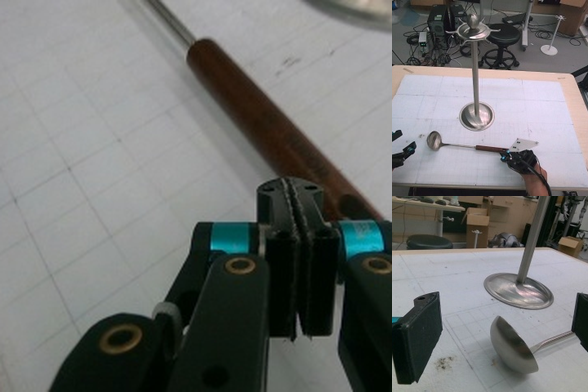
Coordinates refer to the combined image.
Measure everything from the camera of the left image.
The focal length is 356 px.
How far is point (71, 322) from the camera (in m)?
0.117
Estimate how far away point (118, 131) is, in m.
0.155
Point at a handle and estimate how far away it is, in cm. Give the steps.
Location: (271, 134)
Edge pixels: (261, 156), (294, 124)
Apparent span = √((294 - 261)² + (156 - 124)²) = 46 px
True span ≈ 1.8 cm
Distance = focal length × true span / apparent span = 356 × 1.8 / 46 = 13.9 cm
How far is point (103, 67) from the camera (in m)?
0.176
